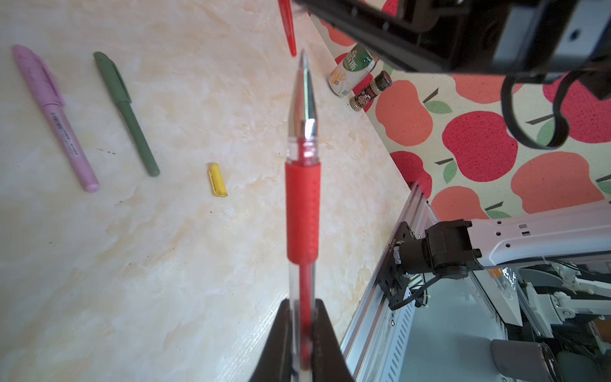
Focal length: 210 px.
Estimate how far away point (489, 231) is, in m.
0.340
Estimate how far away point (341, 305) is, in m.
0.332
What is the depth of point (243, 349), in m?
0.230
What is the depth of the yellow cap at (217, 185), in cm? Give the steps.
Actual size ≈ 4.2 cm
Edge pixels: (211, 164), (221, 197)
Apparent size = √((221 − 211)² + (197 − 164)²) = 34 px
Distance = focal length × actual size / apparent size = 210 × 4.2 / 34 = 25.9 cm
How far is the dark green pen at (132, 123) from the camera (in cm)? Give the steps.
Actual size ≈ 14.0 cm
Edge pixels: (100, 52), (156, 175)
Apparent size = √((156 − 100)² + (175 − 52)²) = 135 px
Distance = focal length × actual size / apparent size = 210 × 14.0 / 135 = 21.8 cm
